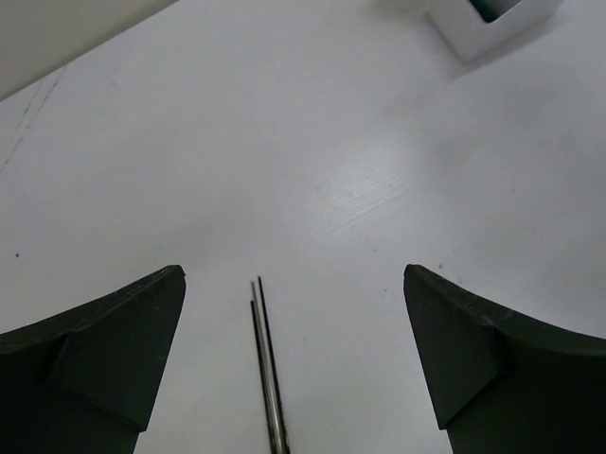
Question: Give the horizontal offset in the image from the fingertips to the white container near (470, 32). No need to be exact. Spell it out.
Answer: Right twenty centimetres

Question: Is the white container near (470, 32) beyond where the jaws end up after a 80 centimetres advance along their pointing direction? (yes/no)
Answer: No

